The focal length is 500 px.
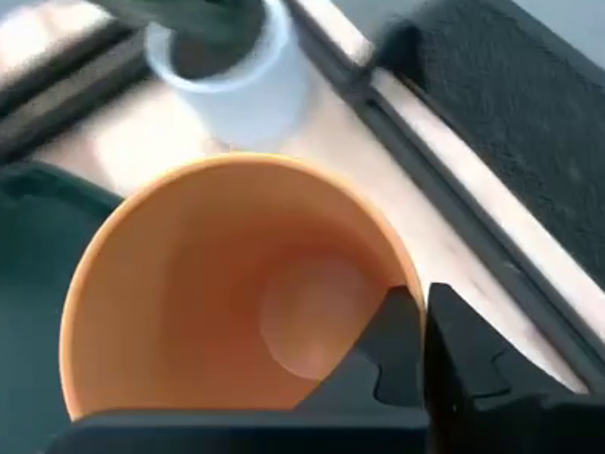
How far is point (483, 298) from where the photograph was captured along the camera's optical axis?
1.011ft

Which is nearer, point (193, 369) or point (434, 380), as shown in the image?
point (434, 380)

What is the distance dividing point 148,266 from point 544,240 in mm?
256

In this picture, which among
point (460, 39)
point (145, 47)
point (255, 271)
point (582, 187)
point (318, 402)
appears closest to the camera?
point (318, 402)

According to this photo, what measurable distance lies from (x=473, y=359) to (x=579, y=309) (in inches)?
9.98

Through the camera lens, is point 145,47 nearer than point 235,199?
No

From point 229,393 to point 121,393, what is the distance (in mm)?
33

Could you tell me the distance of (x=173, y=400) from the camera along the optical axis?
0.130 meters

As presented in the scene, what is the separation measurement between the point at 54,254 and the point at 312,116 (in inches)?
9.00

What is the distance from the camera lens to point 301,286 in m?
0.162

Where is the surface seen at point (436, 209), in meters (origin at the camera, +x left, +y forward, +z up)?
(-0.092, 0.338, 0.012)

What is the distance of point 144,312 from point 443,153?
257 mm

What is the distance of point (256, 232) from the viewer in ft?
0.473

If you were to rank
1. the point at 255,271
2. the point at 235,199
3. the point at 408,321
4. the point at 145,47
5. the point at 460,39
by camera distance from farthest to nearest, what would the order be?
the point at 460,39, the point at 145,47, the point at 255,271, the point at 235,199, the point at 408,321

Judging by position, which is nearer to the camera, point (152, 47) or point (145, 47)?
point (152, 47)

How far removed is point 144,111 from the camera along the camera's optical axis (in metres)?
0.442

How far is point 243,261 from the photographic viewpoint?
0.151m

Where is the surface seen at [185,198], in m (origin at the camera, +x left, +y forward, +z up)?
(0.027, 0.123, 0.007)

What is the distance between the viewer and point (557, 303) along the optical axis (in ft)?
0.931

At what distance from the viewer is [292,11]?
16.29 inches

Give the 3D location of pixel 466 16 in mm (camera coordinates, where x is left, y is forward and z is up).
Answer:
(-250, 735, 321)

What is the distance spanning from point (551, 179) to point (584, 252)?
102 millimetres

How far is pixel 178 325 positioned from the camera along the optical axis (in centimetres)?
14.0
